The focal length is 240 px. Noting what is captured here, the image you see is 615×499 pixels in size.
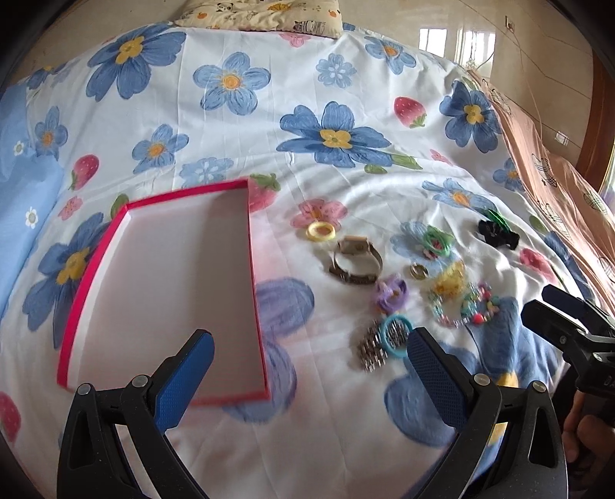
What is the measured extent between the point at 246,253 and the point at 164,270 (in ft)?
0.329

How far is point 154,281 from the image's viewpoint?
220 millimetres

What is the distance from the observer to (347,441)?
0.131m

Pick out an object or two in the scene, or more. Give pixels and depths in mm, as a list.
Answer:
- red tray (162, 292): 212 mm

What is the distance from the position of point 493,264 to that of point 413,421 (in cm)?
25.3

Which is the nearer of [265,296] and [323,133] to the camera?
[265,296]

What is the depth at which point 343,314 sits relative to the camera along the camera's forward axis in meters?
0.214

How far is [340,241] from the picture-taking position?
0.285 meters

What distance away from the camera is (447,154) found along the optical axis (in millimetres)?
595

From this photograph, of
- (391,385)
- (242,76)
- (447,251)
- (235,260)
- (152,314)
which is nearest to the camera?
(391,385)

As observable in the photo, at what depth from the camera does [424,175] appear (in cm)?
44.7

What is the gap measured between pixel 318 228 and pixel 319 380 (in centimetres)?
19.9

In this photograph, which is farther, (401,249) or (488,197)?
(488,197)

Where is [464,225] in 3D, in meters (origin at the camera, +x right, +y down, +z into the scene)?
(0.253, -0.063, 0.331)

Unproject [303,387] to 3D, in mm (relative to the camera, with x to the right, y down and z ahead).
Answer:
(-6, 97, 167)

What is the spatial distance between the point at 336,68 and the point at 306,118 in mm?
181

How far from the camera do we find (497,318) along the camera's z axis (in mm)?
199

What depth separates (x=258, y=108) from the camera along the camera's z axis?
462 mm
